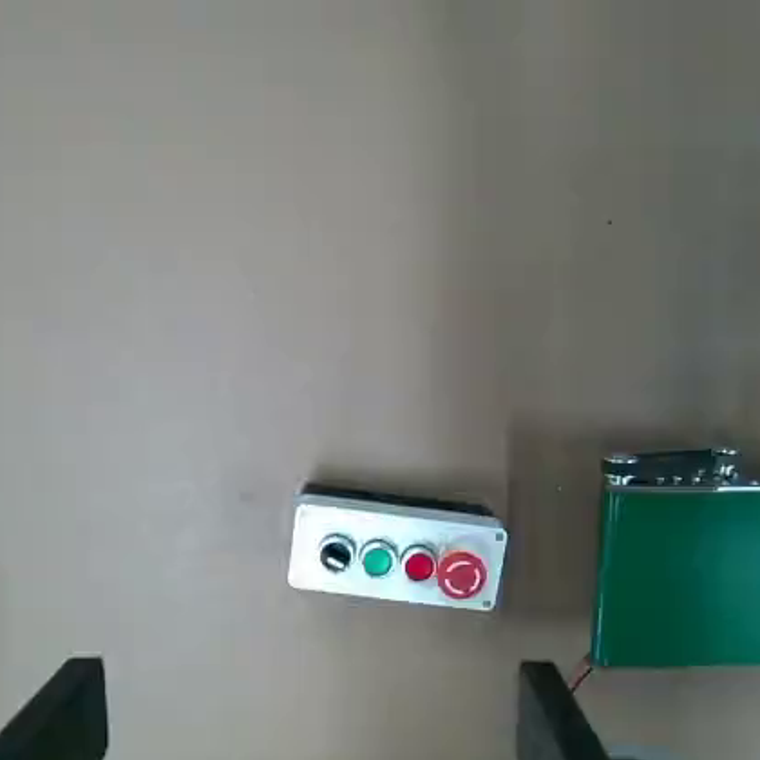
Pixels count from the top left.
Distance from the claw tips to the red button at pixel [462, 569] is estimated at 40.5 cm.
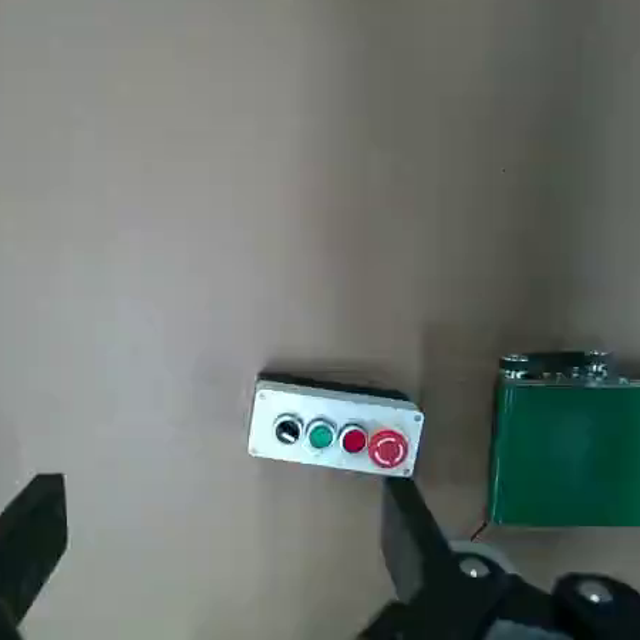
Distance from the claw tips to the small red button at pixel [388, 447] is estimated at 41.4 cm.
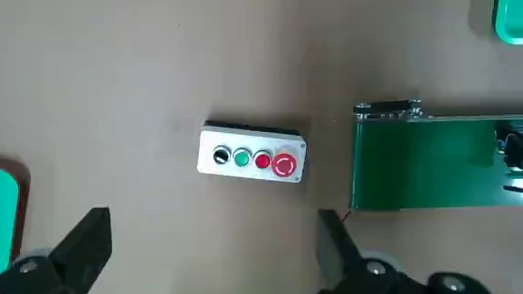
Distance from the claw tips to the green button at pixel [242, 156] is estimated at 40.0 cm.
